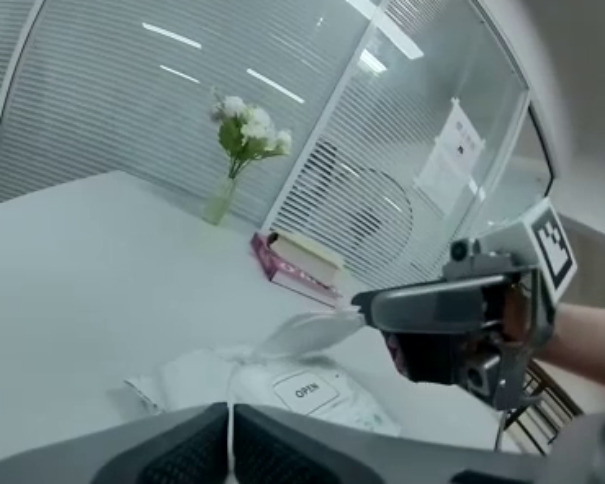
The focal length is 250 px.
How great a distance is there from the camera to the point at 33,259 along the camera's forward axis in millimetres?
140

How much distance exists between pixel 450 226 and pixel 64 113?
5.973ft

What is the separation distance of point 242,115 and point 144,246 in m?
0.37

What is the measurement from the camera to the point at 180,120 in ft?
2.39

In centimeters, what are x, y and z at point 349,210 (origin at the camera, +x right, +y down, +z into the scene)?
(19.7, -13.5, 108.4)

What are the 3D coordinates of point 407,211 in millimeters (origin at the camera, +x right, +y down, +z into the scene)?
(506, -150, 1217)

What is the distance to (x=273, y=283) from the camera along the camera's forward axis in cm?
44.5

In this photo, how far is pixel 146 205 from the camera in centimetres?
46.7

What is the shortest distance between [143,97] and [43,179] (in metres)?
0.46

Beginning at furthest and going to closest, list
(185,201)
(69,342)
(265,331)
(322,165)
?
1. (322,165)
2. (185,201)
3. (265,331)
4. (69,342)

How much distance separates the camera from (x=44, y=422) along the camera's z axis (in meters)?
0.06

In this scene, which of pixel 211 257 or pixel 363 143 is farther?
pixel 363 143

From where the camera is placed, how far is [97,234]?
0.25 metres

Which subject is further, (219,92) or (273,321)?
(219,92)

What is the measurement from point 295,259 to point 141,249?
30.3cm

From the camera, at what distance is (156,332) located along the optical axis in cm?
16.9

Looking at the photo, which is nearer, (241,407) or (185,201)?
(241,407)

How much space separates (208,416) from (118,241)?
0.29 metres

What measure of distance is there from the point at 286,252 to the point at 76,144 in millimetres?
801

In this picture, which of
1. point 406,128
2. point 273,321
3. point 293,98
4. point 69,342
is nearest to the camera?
point 69,342

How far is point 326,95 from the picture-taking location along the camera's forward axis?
0.89m

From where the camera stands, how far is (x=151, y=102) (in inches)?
26.44

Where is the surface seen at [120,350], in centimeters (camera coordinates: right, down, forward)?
(-12.5, 7.5, 12.9)
